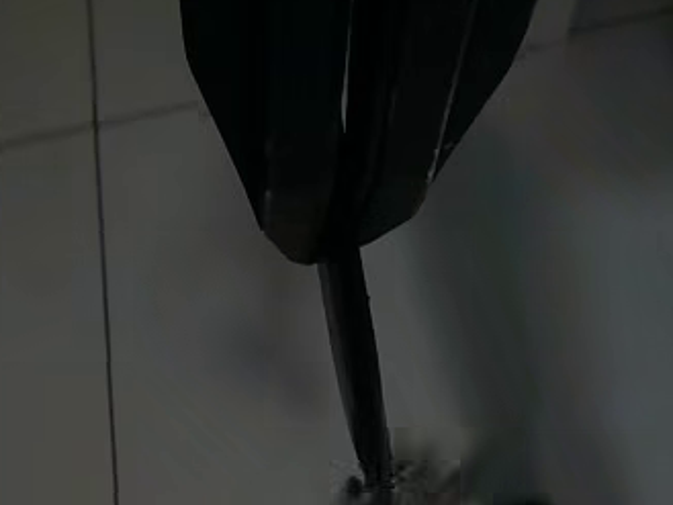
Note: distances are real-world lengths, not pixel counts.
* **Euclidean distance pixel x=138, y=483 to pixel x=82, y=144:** 13.1 inches.
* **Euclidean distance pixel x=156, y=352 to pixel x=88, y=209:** 6.4 inches.
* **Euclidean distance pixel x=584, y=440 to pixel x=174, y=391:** 12.7 inches.
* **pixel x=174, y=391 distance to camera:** 25.9 inches.
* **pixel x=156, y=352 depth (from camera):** 26.7 inches.
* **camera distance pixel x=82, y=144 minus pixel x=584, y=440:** 5.4 inches.
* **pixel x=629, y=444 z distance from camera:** 25.4 inches.
